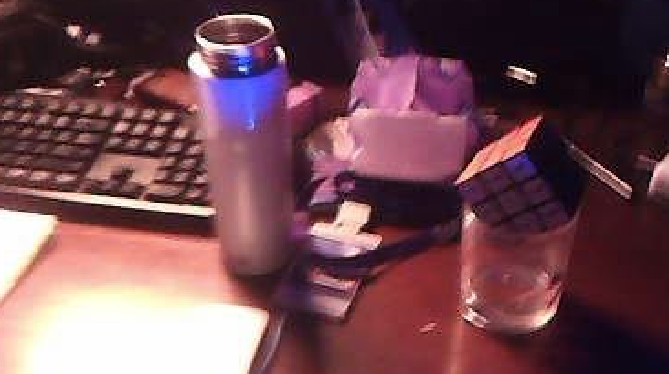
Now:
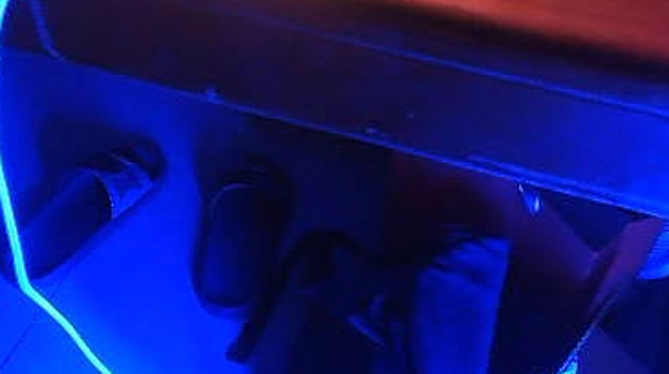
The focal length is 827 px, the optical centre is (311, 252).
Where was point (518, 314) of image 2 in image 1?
out of view
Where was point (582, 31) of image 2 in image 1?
out of view
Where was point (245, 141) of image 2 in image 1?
out of view
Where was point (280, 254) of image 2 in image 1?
out of view
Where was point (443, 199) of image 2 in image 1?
out of view
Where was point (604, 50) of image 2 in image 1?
out of view
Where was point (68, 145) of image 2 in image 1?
out of view
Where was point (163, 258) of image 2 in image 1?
out of view
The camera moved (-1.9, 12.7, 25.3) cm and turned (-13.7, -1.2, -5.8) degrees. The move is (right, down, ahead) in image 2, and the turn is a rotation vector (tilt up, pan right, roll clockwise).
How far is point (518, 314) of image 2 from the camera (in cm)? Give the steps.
Match in image 1: out of view, so can't triangulate
Depth ≈ 81.5 cm
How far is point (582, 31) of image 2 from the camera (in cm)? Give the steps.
Match in image 1: out of view, so can't triangulate
Depth ≈ 24.9 cm
